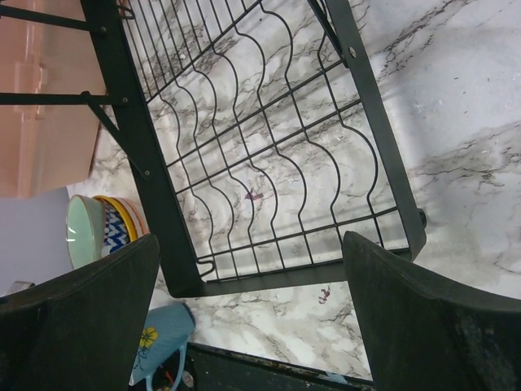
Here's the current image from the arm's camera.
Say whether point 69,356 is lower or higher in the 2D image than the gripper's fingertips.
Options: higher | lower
lower
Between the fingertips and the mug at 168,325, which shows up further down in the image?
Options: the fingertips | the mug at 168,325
the mug at 168,325
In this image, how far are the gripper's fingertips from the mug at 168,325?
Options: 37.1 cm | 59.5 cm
37.1 cm
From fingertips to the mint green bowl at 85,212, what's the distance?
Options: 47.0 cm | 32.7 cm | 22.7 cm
32.7 cm
